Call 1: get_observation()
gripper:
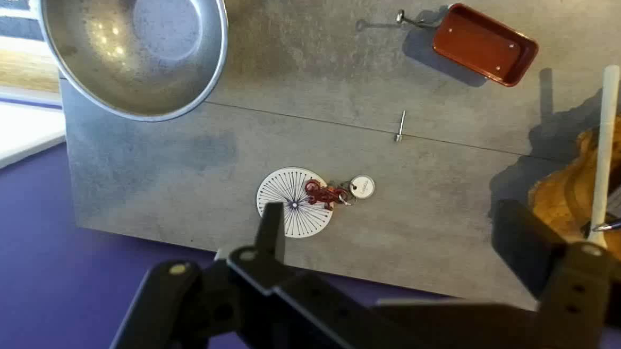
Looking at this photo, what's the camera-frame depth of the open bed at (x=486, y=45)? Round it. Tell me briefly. It's about 0.40m away.
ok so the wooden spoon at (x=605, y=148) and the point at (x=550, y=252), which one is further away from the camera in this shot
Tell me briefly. The wooden spoon at (x=605, y=148) is more distant.
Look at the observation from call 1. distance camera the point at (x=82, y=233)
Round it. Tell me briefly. The point at (x=82, y=233) sits about 0.61m away.
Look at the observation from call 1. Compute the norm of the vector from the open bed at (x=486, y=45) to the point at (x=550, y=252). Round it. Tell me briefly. Roughly 0.34m in a straight line.
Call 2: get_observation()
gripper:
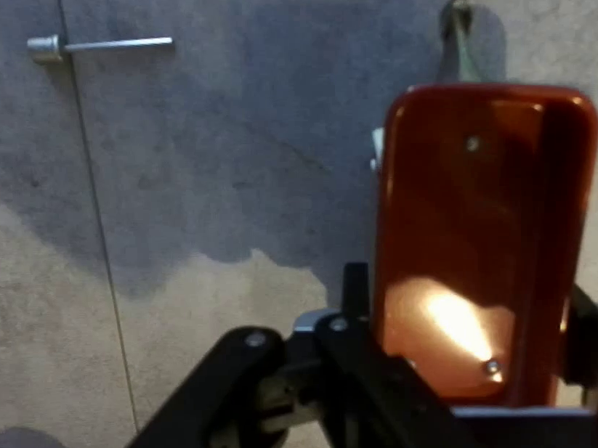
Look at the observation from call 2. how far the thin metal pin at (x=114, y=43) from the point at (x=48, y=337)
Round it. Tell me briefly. Roughly 0.10m in a straight line.
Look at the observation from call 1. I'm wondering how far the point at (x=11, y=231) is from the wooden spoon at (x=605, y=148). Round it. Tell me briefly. Approximately 0.78m.
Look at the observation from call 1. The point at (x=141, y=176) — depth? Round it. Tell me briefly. The camera is 0.55m from the point at (x=141, y=176).
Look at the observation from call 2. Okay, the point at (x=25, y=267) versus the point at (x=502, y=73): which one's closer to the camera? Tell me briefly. It's the point at (x=502, y=73).
